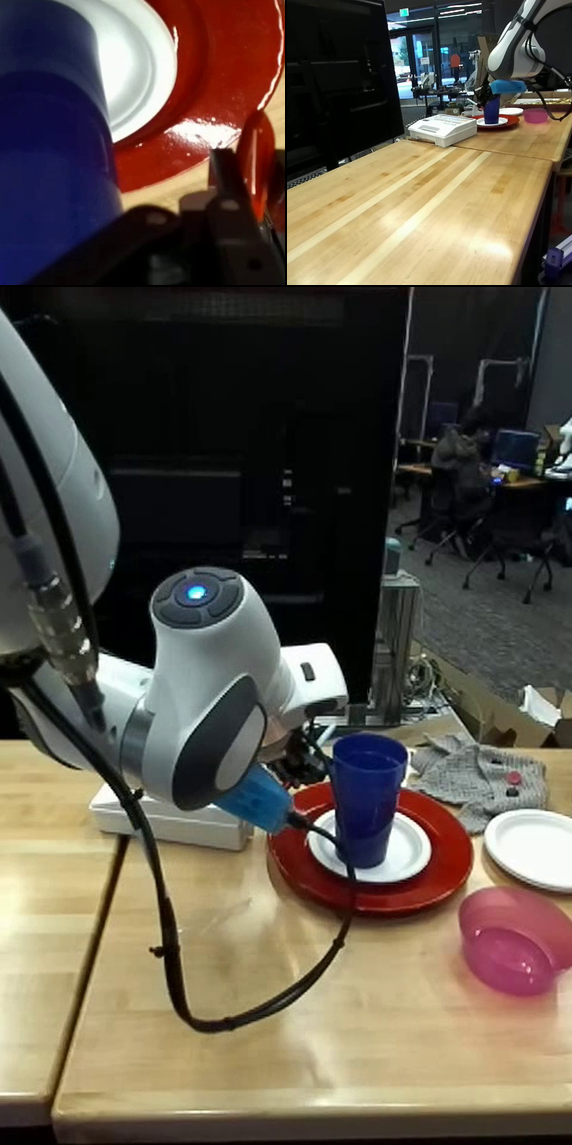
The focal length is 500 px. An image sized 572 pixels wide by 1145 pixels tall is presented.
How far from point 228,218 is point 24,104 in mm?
101

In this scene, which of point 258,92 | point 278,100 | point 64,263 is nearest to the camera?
point 64,263

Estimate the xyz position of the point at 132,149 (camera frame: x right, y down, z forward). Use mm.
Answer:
(-6, 4, 312)

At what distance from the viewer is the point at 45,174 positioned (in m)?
0.171

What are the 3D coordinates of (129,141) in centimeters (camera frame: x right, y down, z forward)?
(-0.8, -0.1, 30.7)

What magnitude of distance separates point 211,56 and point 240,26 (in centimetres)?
2.5

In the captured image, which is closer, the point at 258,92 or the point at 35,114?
the point at 35,114

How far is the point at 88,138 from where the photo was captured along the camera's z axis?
196 mm

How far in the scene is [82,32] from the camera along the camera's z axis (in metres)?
0.229

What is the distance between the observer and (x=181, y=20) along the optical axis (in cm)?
22.9

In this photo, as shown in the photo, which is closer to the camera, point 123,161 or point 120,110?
point 120,110

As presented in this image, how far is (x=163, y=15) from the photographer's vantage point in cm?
22.6

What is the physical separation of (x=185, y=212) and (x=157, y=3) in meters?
0.117

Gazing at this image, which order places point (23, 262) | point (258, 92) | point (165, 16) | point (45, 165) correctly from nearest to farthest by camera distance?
point (23, 262) < point (45, 165) < point (165, 16) < point (258, 92)

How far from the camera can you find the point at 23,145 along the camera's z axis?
0.582 feet

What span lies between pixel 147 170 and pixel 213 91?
0.084m

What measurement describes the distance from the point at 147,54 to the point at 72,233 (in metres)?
0.114

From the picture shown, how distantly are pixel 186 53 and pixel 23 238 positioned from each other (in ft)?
0.438

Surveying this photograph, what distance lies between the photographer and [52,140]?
183mm

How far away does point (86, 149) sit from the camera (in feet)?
0.625

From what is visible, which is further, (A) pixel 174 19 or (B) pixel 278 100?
(B) pixel 278 100

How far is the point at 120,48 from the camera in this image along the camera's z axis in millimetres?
247

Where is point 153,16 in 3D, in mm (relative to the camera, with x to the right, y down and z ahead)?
(5, -56, 220)
